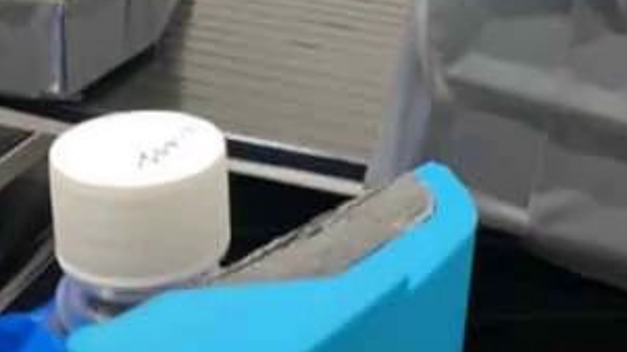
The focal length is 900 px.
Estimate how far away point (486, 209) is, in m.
0.252
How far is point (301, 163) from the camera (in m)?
0.298
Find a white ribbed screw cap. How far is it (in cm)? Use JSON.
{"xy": [138, 178], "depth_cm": 18.9}
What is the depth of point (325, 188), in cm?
29.8
